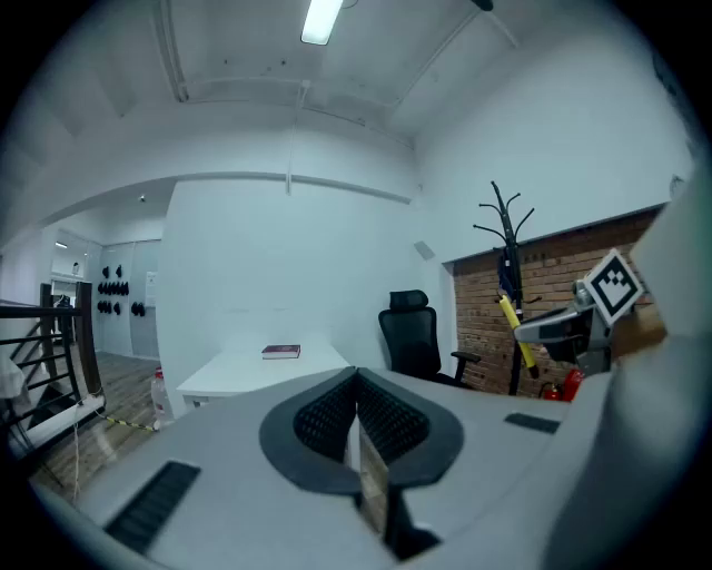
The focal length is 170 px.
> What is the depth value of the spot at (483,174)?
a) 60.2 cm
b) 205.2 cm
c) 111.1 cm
c
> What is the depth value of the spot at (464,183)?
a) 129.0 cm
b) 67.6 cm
a
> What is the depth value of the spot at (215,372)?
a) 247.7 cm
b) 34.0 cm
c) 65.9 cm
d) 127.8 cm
c
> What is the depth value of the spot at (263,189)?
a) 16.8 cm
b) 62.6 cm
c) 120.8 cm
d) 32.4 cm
c
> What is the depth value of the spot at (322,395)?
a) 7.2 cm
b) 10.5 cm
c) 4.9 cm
a
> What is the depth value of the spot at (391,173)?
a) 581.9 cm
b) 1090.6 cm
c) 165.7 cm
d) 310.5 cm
c
